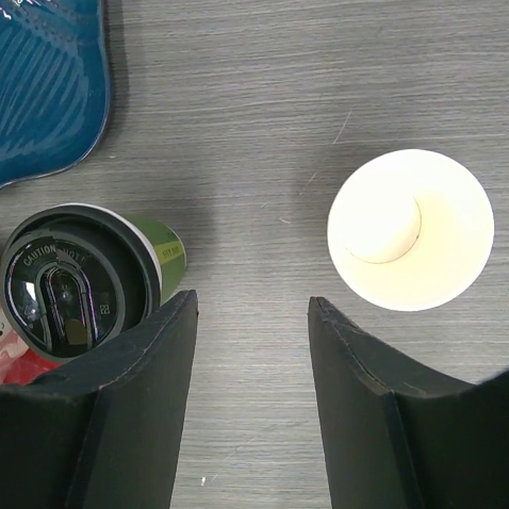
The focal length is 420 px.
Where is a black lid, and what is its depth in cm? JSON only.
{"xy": [78, 288], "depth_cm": 20.8}
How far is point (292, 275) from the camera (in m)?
0.326
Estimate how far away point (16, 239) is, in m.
0.216
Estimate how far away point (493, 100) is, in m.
0.297
